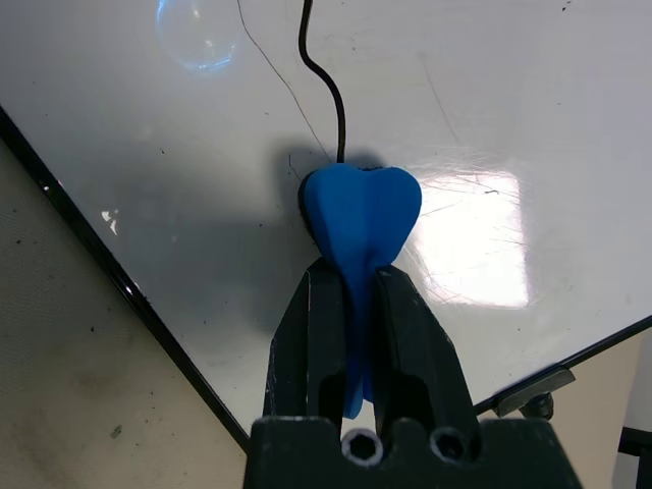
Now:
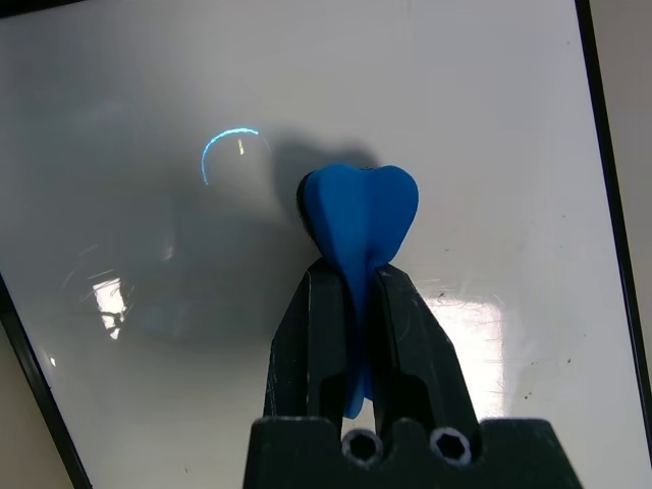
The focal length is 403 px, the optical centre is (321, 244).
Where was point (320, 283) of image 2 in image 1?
on the gripper
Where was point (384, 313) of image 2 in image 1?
on the gripper
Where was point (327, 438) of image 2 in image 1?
on the gripper
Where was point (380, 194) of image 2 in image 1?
moved
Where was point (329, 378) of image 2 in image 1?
on the gripper
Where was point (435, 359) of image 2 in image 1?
on the gripper
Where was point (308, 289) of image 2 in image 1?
on the gripper
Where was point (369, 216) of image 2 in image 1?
moved
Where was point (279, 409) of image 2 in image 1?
on the gripper
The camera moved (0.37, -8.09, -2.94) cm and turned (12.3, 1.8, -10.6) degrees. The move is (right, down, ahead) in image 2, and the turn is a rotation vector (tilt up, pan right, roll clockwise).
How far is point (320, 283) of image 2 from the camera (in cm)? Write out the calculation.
In image 1: it moves with the camera, so can't triangulate
Estimated depth ≈ 10.1 cm
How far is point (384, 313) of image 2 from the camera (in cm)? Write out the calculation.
In image 1: it moves with the camera, so can't triangulate
Estimated depth ≈ 9.4 cm
